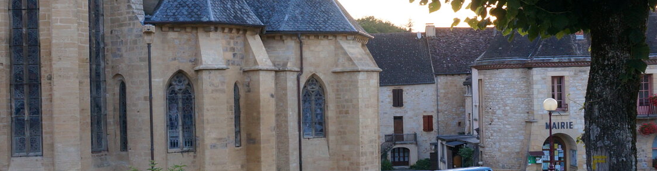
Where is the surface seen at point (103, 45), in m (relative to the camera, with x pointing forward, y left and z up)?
(18.38, 5.93, 1.05)

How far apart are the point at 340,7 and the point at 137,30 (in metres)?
7.43

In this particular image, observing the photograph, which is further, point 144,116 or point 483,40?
point 483,40

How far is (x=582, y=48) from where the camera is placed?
1257 inches

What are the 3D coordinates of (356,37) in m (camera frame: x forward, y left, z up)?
(22.25, -0.90, 1.52)

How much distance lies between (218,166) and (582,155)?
19.5 metres

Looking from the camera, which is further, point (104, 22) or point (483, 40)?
point (483, 40)

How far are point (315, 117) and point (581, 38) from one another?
16892 mm

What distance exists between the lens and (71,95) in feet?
53.4

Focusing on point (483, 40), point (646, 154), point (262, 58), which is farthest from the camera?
point (483, 40)

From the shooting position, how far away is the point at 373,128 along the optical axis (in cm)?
2206

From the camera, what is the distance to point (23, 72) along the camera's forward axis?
16889mm

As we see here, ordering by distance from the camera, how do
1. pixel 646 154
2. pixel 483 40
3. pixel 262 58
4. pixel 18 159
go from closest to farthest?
pixel 18 159 < pixel 262 58 < pixel 646 154 < pixel 483 40

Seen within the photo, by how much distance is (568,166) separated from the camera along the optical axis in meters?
33.1

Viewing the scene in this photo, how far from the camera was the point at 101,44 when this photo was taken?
18.3m

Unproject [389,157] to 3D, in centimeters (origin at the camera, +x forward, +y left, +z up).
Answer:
(4448, -390, -456)

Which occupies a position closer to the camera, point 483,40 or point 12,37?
point 12,37

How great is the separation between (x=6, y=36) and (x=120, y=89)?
10.3ft

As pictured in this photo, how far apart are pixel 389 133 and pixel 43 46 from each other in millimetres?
30038

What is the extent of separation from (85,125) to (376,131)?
905cm

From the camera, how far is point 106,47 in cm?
1841

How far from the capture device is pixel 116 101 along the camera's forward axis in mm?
18478

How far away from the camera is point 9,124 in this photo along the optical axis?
16.6 metres
